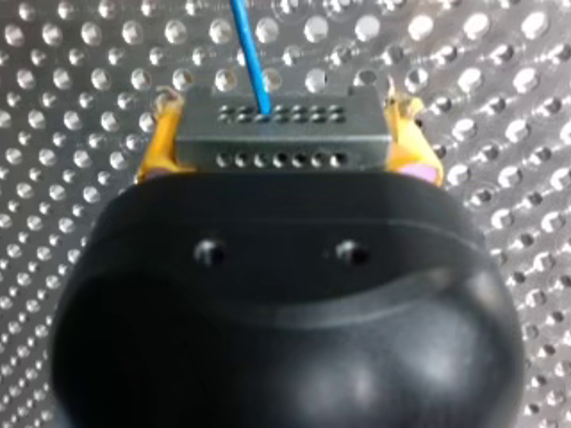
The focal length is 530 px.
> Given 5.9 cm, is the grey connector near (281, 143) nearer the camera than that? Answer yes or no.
no
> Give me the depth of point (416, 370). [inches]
roughly 2.7 in
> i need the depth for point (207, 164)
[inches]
roughly 4.7 in
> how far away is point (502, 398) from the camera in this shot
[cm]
roughly 7.6 cm
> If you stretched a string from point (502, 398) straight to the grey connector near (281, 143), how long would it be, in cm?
roughly 6.6 cm
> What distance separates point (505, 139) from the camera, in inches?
roughly 8.7 in
